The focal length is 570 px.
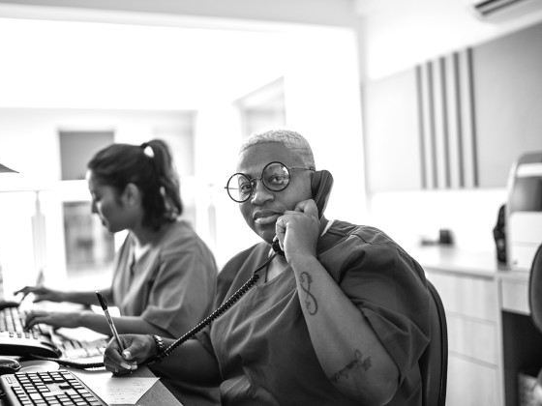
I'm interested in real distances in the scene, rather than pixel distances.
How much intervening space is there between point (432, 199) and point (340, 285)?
118 inches

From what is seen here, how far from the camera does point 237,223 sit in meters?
3.93

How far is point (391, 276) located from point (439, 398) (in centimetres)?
28

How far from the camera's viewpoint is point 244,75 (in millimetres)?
5398

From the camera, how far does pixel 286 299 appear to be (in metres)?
1.28

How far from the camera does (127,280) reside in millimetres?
2177

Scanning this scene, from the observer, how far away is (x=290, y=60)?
4.02 m

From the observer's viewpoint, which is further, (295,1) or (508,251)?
(295,1)

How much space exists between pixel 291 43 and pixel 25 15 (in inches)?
68.4

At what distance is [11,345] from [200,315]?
1.97 ft

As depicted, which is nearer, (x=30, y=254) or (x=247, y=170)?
(x=247, y=170)

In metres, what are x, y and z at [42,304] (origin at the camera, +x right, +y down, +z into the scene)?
(-1.02, 0.46, 2.52)

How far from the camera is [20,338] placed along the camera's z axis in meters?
1.54

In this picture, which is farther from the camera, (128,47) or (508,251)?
(128,47)

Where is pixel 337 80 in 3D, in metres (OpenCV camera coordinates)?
(0.43, -0.79, 3.67)

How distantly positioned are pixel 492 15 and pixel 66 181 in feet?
7.67

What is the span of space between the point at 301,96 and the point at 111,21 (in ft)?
4.51

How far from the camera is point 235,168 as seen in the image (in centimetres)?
144

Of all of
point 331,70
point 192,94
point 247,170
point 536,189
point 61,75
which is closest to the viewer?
point 247,170

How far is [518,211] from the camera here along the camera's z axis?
8.41ft

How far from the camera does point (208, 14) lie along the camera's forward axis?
3146mm

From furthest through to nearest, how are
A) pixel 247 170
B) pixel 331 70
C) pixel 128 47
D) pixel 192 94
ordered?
pixel 192 94, pixel 128 47, pixel 331 70, pixel 247 170

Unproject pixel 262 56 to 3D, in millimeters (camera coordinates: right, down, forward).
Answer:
(-70, -1233, 4785)
